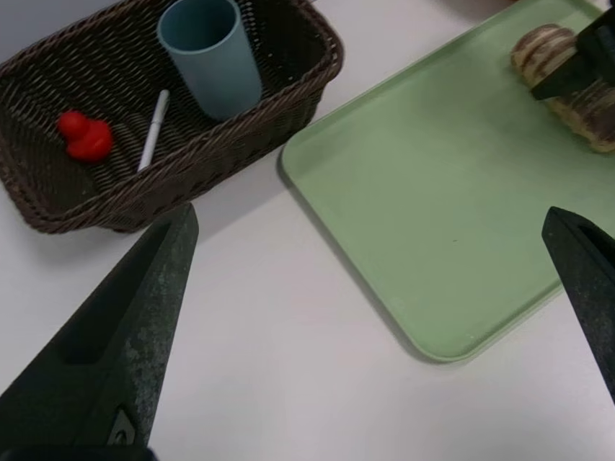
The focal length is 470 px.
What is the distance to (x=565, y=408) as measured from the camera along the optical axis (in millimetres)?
336

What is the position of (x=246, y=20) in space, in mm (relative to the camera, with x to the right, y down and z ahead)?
(-65, -226, 506)

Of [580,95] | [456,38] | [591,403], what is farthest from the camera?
[456,38]

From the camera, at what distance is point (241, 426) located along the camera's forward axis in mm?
376

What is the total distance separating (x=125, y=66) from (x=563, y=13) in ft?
1.553

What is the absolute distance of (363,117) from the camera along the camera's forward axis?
1.583 ft

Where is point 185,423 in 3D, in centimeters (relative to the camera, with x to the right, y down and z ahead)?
(-9.9, 15.9, 38.5)

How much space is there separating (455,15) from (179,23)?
0.308 m

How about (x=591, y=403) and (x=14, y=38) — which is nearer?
(x=591, y=403)

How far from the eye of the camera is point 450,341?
14.60 inches

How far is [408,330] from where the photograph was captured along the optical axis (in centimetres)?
37.4

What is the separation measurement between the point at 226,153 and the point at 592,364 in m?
0.354

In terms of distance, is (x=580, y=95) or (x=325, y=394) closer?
(x=325, y=394)

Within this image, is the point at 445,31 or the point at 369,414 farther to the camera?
the point at 445,31

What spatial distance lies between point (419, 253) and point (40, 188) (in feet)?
1.072

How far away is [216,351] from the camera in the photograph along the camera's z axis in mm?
407

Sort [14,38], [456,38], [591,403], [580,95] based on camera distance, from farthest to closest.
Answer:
[456,38]
[14,38]
[580,95]
[591,403]

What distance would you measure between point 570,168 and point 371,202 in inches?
7.38

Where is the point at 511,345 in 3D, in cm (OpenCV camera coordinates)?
(16.5, 9.3, 36.3)

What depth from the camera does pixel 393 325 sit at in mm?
389

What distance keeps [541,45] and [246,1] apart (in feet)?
0.982

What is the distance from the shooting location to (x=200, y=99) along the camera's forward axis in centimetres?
45.4

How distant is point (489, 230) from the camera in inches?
15.94
